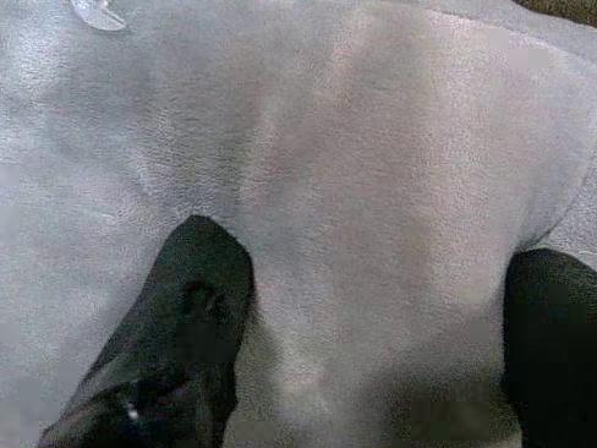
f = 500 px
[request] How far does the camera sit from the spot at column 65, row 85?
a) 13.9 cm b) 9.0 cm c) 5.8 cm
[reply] b
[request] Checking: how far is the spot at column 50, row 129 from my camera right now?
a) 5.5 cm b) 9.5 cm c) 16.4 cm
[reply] b
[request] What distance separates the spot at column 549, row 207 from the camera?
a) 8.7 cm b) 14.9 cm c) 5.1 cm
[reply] a
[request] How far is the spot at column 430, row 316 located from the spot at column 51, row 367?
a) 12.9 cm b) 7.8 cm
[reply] b
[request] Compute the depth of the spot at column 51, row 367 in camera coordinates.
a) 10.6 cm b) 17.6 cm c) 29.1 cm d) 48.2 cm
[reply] a
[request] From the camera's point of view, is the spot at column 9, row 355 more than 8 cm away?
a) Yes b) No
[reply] a
